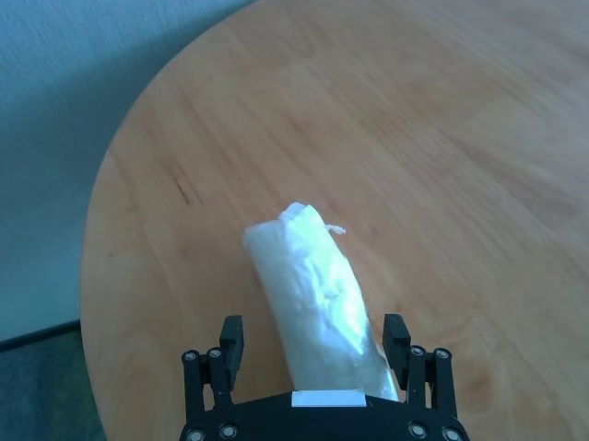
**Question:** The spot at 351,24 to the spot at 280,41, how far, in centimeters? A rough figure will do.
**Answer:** approximately 7 cm

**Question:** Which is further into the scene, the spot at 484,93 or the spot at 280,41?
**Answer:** the spot at 280,41

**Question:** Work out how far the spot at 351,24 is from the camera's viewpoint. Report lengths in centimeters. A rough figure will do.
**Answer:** approximately 36 cm

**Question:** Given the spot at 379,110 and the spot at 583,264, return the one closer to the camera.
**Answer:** the spot at 583,264

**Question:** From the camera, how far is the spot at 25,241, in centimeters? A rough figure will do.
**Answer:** approximately 61 cm

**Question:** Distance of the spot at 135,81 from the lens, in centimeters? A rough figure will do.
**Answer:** approximately 44 cm

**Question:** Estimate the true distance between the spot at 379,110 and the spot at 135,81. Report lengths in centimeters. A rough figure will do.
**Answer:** approximately 31 cm

